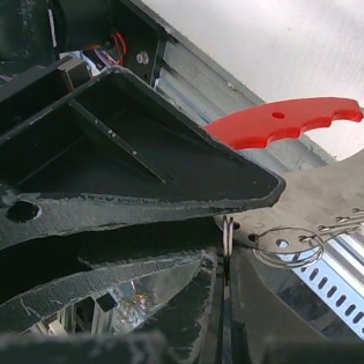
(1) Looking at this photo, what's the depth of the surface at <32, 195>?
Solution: Depth: 14.1 cm.
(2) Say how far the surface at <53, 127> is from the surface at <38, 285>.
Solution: Around 5.6 cm, point to point.
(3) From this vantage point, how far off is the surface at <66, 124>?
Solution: It's 16.3 cm away.
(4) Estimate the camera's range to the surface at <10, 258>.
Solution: The camera is 17.0 cm from the surface at <10, 258>.
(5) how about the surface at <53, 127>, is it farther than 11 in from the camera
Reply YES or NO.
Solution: NO
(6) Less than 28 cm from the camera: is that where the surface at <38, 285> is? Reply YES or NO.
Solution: YES
